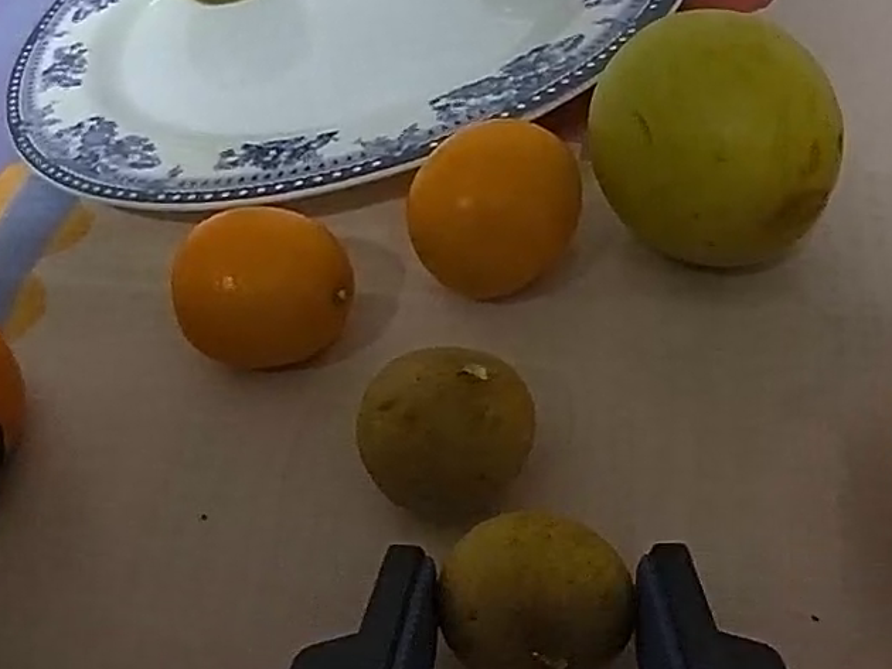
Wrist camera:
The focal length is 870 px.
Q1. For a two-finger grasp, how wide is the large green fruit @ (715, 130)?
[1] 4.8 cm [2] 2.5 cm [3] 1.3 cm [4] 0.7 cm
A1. 1

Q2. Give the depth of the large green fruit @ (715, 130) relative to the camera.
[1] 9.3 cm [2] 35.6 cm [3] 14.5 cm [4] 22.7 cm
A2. 3

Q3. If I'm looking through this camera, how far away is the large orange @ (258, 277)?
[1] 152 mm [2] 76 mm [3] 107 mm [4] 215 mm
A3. 1

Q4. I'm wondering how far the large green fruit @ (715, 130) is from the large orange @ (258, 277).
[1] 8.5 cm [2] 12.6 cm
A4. 1

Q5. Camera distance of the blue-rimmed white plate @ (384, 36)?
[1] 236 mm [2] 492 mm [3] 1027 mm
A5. 1

